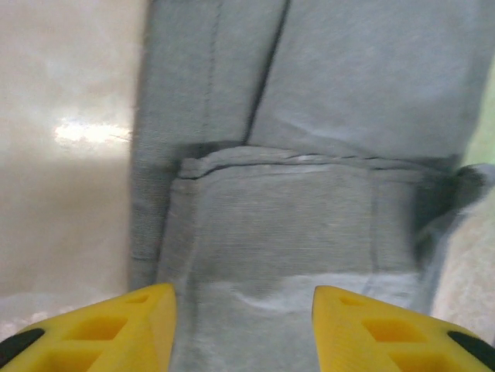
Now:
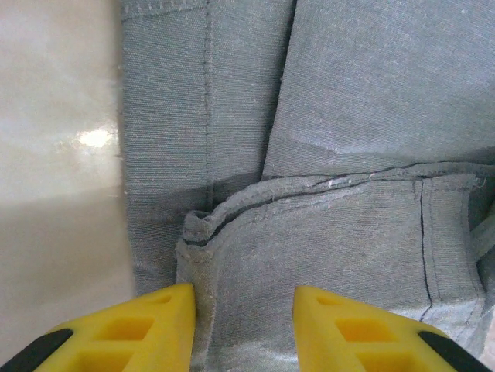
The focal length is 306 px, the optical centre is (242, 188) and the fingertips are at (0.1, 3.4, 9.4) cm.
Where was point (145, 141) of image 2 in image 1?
[158, 97]
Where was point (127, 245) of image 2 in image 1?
[130, 183]
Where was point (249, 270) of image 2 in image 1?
[228, 220]
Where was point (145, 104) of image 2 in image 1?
[162, 67]
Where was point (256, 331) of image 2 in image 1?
[229, 273]
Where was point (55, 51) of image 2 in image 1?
[99, 14]
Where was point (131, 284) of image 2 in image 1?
[128, 218]
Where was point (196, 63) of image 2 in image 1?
[206, 43]
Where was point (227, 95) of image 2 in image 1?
[227, 73]
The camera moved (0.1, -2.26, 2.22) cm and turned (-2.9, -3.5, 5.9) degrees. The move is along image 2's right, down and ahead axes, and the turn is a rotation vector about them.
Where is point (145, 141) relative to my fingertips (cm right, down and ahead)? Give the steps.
Match in image 1: (158, 97)
Lens distortion: small
With the camera's turn undone = (158, 97) rotated by (2.9, 3.5, -5.9) degrees = (167, 90)
Disparity in y = 90 - 141 = -51 px
Pixels from centre = 90 - 188 = -98 px
Depth = (focal length × move down - pixels from centre × move ahead) / disparity = (306 × (-2.26) - (-98) × 2.22) / (-51) = (-691.56 - (-217.56)) / (-51) = -474 / (-51) = 9.3 cm
Right of the camera = (x - centre x) × depth / focal length = (145 - 242) × 9.3 / 306 = -2.9 cm
Down from the camera = (y - centre y) × depth / focal length = (141 - 188) × 9.3 / 306 = -1.4 cm
From the fingertips = (right, down, depth) - fingertips = (-2.9, -1.4, 9.3) - (0.1, 3.4, 9.4) = (-3.0, -4.8, -0.1) cm
Between the fingers? no
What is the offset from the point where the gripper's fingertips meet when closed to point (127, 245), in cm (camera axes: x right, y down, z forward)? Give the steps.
Match in image 1: (130, 183)
Lens distortion: small
With the camera's turn undone = (130, 183) rotated by (2.9, 3.5, -5.9) degrees = (150, 178)
Disparity in y = 178 - 245 = -67 px
Pixels from centre = 178 - 188 = -10 px
Depth = (focal length × move down - pixels from centre × move ahead) / disparity = (306 × (-2.26) - (-10) × 2.22) / (-67) = (-691.56 - (-22.2)) / (-67) = -669.36 / (-67) = 10.0 cm
Right of the camera = (x - centre x) × depth / focal length = (127 - 242) × 10.0 / 306 = -3.8 cm
Down from the camera = (y - centre y) × depth / focal length = (245 - 188) × 10.0 / 306 = 1.9 cm
From the fingertips = (right, down, depth) - fingertips = (-3.8, 1.9, 10.0) - (0.1, 3.4, 9.4) = (-3.9, -1.5, 0.6) cm
Between the fingers? maybe
